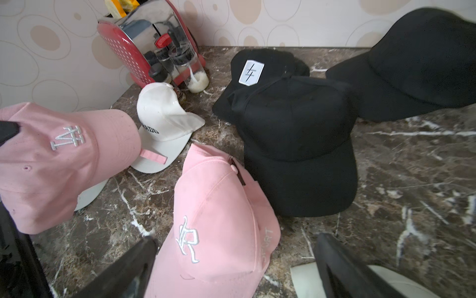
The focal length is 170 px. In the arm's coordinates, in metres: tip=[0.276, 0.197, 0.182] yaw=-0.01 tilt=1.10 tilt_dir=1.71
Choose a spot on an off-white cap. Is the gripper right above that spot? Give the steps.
Off-white cap: pixel (169, 125)
Going straight down, the gripper lands at: (270, 262)
Gap right in the picture ≈ -0.181 m
Gap up in the picture ≈ 0.224 m
Picture right, in the arm's axes = (cos(yaw), sin(yaw)) = (cos(-0.01), sin(-0.01)) = (1.000, -0.010)
Picture up, in the arm's axes = (-sin(yaw), cos(yaw)) = (0.010, 1.000)
Move = gap right × picture right + gap up × picture up = -0.181 × (1.000, -0.010) + 0.224 × (0.010, 1.000) = (-0.179, 0.226) m
Goal = tip + move = (0.276, 0.197) + (-0.179, 0.226) = (0.097, 0.423) m
Distance to move = √((-0.179)² + 0.226²) = 0.288 m
Lined up (within 0.02 m)? 0.288 ≥ 0.02, so no
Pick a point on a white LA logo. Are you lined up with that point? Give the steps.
White LA logo: pixel (184, 231)
Going straight down, the gripper lands at: (270, 262)
Gap right in the picture ≈ -0.091 m
Gap up in the picture ≈ 0.026 m
Picture right, in the arm's axes = (cos(yaw), sin(yaw)) = (cos(-0.01), sin(-0.01)) = (1.000, -0.010)
Picture up, in the arm's axes = (-sin(yaw), cos(yaw)) = (0.010, 1.000)
Move = gap right × picture right + gap up × picture up = -0.091 × (1.000, -0.010) + 0.026 × (0.010, 1.000) = (-0.091, 0.027) m
Goal = tip + move = (0.276, 0.197) + (-0.091, 0.027) = (0.185, 0.224) m
Distance to move = √((-0.091)² + 0.027²) = 0.095 m
Lined up (within 0.02 m)? 0.095 ≥ 0.02, so no
